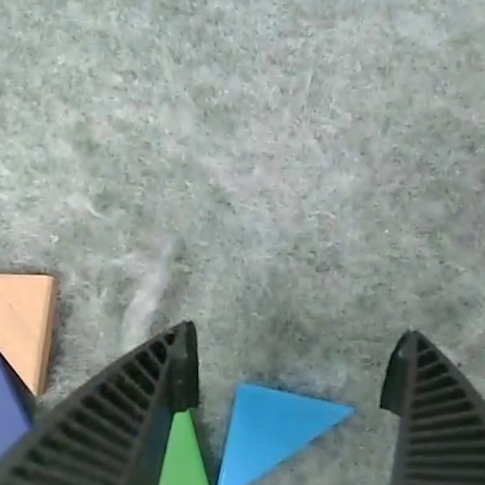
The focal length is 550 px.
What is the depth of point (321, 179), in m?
0.197
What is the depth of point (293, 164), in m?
0.198
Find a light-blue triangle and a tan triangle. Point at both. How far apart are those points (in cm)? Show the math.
Light-blue triangle: at (274, 423), depth ≈ 16.9 cm
Tan triangle: at (11, 306), depth ≈ 17.5 cm
Offset in the image plane ≈ 8.9 cm
Depth offset = 17.5 − 16.9 = 0.6 cm
Straight-line distance = √(offset in the image plane² + depth offset²) = √(8.9² + 0.6²) = 8.9 cm
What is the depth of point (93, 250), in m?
0.187
